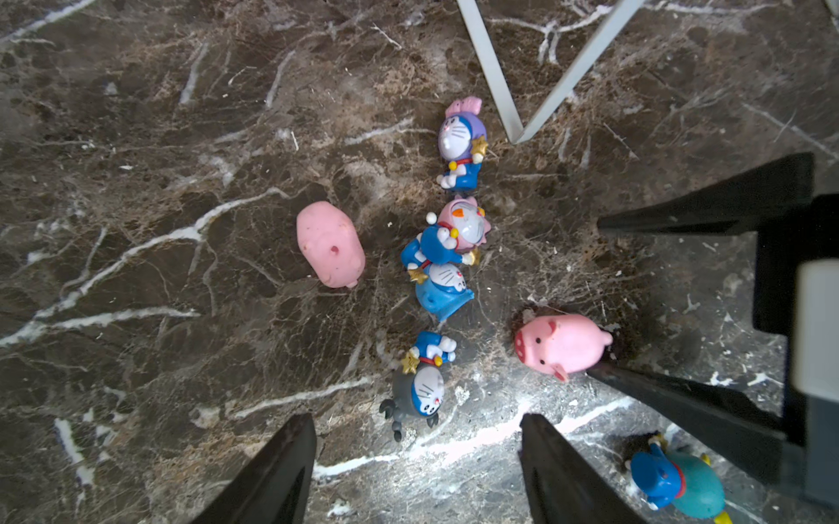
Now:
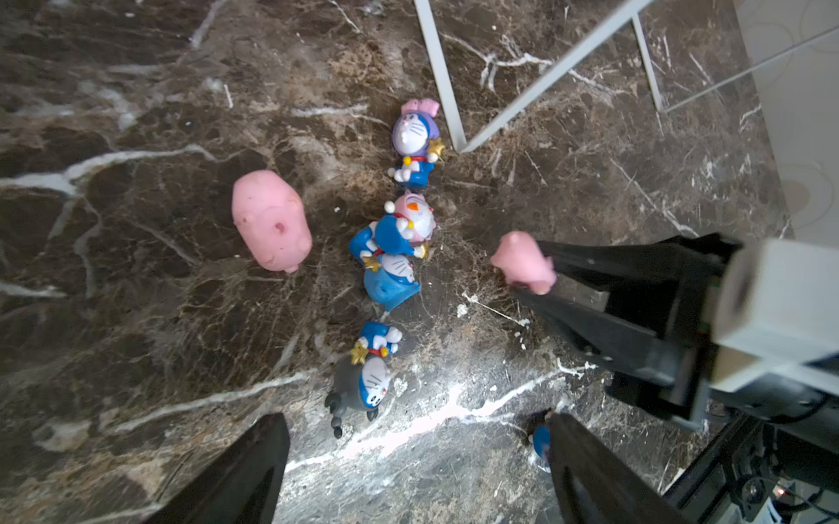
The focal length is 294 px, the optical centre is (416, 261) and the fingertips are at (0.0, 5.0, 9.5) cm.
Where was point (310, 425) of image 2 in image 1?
[376, 425]
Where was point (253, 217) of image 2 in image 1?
[312, 244]
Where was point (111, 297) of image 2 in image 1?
[226, 315]
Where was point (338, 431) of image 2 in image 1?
[397, 434]
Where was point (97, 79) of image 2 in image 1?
[208, 151]
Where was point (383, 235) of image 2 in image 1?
[427, 246]
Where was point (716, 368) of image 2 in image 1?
out of view
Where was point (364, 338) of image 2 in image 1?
[415, 347]
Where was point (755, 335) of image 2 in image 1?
out of view
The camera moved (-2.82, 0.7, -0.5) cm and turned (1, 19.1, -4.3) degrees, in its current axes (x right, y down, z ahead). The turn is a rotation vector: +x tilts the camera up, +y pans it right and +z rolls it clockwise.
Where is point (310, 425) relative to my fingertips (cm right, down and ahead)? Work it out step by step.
Same point in image 1: (376, 425)
Lens distortion: small
Corrected for the turn = (376, 425) rotated by (-1, -19.1, 4.3) degrees = (251, 444)
Disparity in x = 251 - 310 = -59 px
Pixels from centre = 251 - 416 = -165 px
Depth = (focal length * move right - pixels from centre * move ahead) / disparity = (294 * (-2.82) - (-165) * (-0.5)) / (-59) = (-829.08 - 82.5) / (-59) = -911.58 / (-59) = 15.5 cm
Right of the camera ≈ -5.6 cm
Down from the camera ≈ 8.1 cm
From the fingertips = (right, down, depth) - fingertips = (-5.6, 8.1, 15.5) - (0.0, 5.0, 9.5) = (-5.6, 3.1, 6.0) cm
Would the fingertips close on that exact spot? no
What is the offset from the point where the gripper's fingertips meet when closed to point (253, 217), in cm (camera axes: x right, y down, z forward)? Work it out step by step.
Same point in image 1: (312, 244)
Lens distortion: small
Corrected for the turn = (312, 244) rotated by (-1, -19.1, 4.3) degrees = (184, 233)
Disparity in x = 184 - 253 = -69 px
Pixels from centre = 184 - 416 = -232 px
Depth = (focal length * move right - pixels from centre * move ahead) / disparity = (294 * (-2.82) - (-232) * (-0.5)) / (-69) = (-829.08 - 116) / (-69) = -945.08 / (-69) = 13.7 cm
Right of the camera ≈ -7.6 cm
Down from the camera ≈ -1.9 cm
From the fingertips = (right, down, depth) - fingertips = (-7.6, -1.9, 13.7) - (0.0, 5.0, 9.5) = (-7.6, -6.9, 4.2) cm
Would the fingertips close on that exact spot? no
